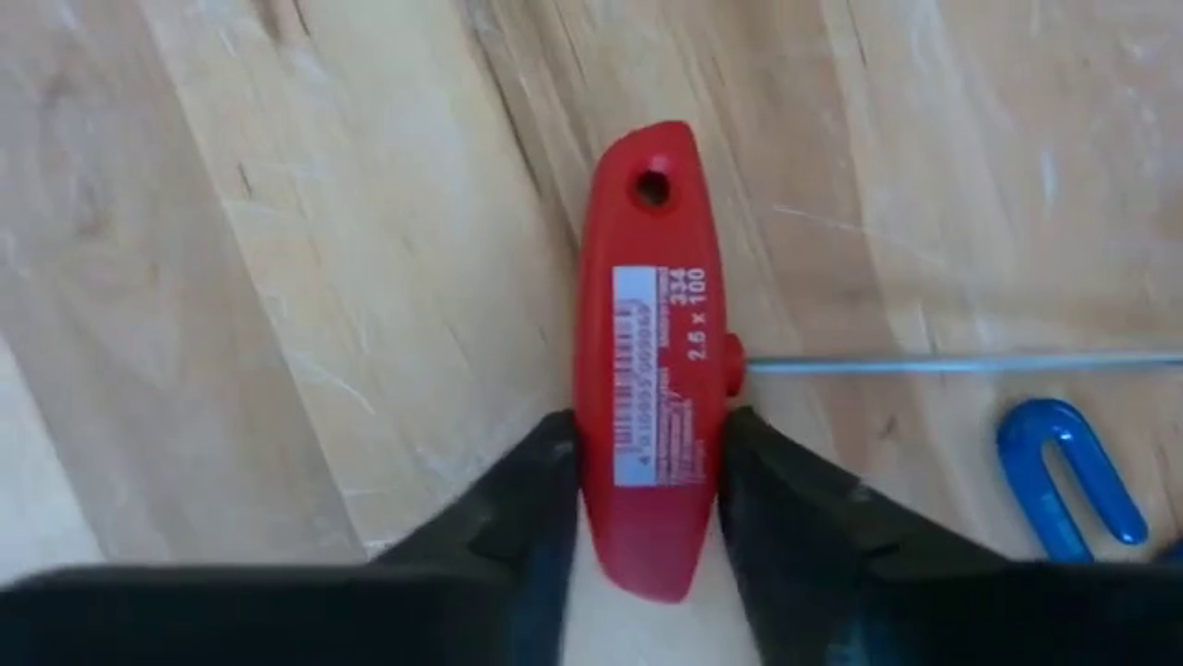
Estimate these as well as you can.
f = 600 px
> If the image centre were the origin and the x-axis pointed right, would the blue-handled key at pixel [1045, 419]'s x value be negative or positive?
positive
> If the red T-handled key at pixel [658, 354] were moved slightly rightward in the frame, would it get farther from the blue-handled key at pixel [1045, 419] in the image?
no
